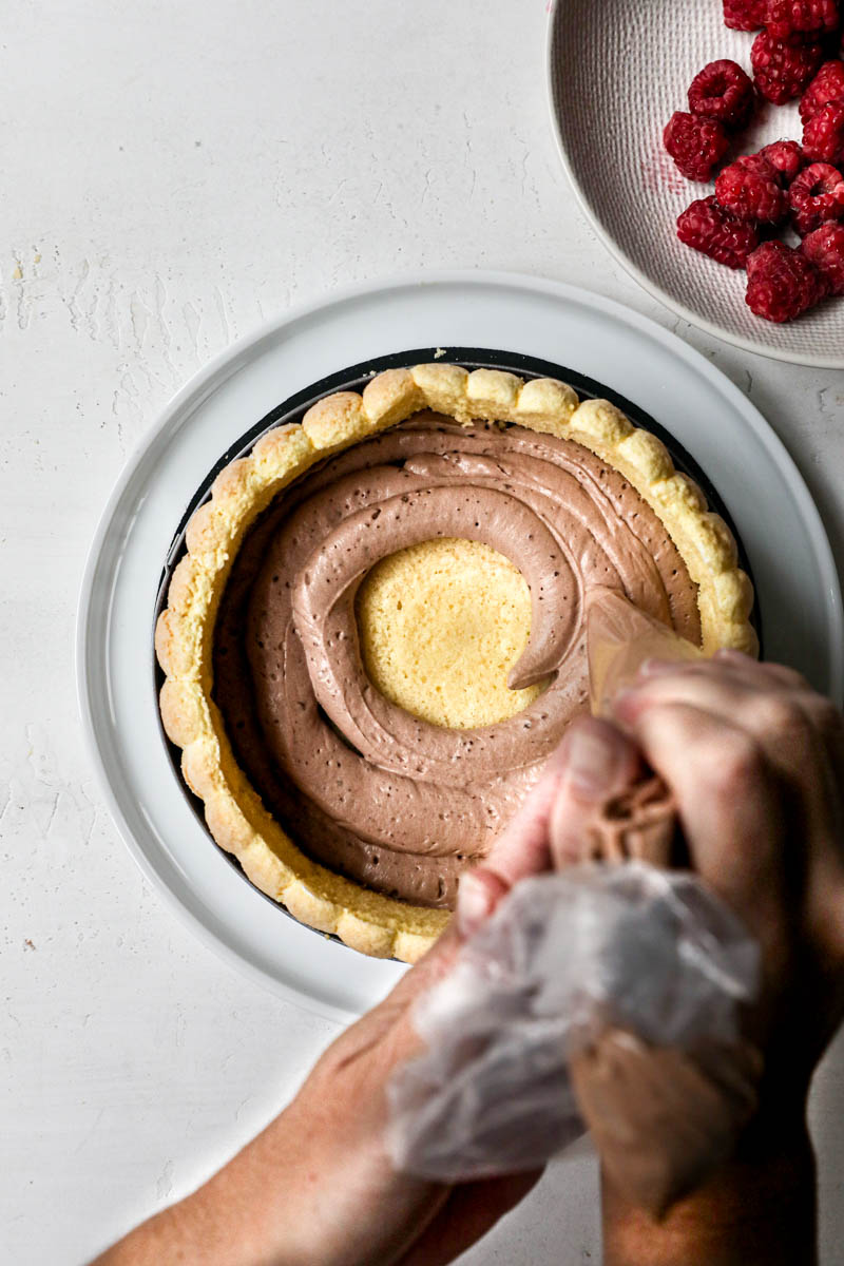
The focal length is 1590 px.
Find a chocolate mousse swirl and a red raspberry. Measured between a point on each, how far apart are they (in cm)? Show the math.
Chocolate mousse swirl: pixel (321, 677), depth ≈ 55.2 cm
Red raspberry: pixel (716, 233), depth ≈ 56.3 cm
Difference across the image ≈ 21.0 cm
Depth difference = 56.3 − 55.2 = 1.1 cm
Total distance = √(difference across the image² + depth difference²) = √(21.0² + 1.1²) = 21.0 cm
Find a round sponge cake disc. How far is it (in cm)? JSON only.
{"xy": [445, 632], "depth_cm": 57.0}
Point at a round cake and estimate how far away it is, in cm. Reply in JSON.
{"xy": [414, 627], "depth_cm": 57.0}
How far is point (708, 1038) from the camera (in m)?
0.34
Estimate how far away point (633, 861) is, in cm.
35.3
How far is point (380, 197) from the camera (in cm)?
58.7
